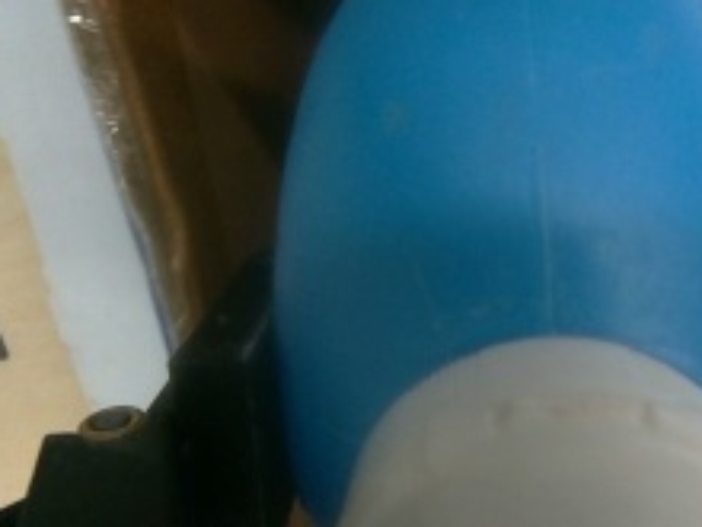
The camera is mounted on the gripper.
1. Looking at this photo, what's the depth of the blue bottle located at (528, 186)?
approx. 7cm
2. In this picture, how far from the camera is point (422, 330)?
approx. 7cm
3. please estimate depth for point (607, 467)
approx. 5cm
4. How far apart, point to point, are the blue bottle located at (528, 186) and point (422, 330)?
approx. 2cm
